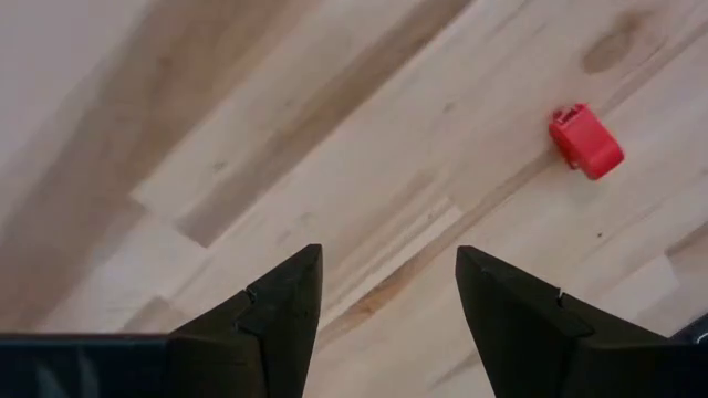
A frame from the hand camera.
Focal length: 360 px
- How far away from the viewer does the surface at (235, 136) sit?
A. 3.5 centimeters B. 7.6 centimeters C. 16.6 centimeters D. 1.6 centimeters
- C
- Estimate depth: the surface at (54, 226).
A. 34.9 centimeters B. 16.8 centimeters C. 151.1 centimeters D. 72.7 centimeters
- B
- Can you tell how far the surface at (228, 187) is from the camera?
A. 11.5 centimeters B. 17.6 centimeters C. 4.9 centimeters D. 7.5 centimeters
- B
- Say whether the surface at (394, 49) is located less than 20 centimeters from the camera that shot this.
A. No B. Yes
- B
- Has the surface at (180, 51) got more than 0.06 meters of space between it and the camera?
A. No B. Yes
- B
